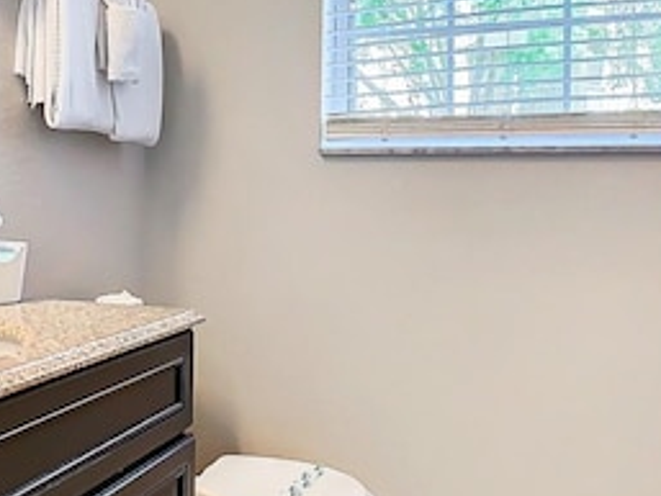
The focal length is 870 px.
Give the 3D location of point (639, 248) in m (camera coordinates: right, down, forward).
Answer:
(0.70, -0.01, 2.20)

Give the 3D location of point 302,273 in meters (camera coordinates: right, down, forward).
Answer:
(-0.09, 0.07, 2.38)

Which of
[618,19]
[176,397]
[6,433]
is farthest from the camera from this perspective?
[618,19]

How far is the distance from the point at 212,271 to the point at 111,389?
129cm

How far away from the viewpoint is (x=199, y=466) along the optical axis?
2441 millimetres

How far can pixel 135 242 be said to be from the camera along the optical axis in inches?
94.8

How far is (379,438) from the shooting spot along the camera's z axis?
2.37 m

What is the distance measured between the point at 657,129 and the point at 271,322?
1055 millimetres

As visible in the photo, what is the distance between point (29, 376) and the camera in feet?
3.01

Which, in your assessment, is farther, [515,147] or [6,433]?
[515,147]

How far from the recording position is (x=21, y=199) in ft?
6.02

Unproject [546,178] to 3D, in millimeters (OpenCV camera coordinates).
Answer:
(505, -174, 2230)

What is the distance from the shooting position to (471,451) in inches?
91.4

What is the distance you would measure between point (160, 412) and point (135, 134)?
3.20 feet

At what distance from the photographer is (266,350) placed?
241 centimetres

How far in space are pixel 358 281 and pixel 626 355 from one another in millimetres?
643

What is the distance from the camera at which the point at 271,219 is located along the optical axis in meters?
2.39

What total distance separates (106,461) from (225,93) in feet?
4.72

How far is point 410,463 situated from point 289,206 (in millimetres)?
733

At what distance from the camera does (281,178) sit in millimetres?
2369

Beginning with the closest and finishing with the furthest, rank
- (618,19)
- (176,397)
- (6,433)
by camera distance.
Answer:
(6,433) < (176,397) < (618,19)

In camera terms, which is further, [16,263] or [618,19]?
[618,19]

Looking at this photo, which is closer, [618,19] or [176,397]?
[176,397]
